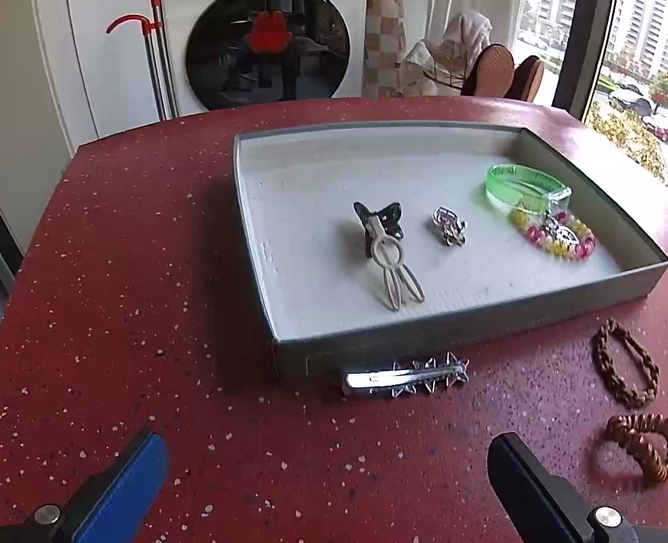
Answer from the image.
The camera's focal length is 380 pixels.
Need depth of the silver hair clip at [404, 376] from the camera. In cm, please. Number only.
16.8

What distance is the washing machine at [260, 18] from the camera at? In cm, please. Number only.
90.8

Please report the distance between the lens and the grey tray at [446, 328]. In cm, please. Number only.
16.8

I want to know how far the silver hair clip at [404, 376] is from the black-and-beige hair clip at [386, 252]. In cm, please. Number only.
7.8

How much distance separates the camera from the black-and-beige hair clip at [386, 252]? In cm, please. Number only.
21.9

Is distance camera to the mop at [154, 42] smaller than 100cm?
Yes

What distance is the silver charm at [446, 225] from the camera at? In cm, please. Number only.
24.7

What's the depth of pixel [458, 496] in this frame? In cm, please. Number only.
13.3

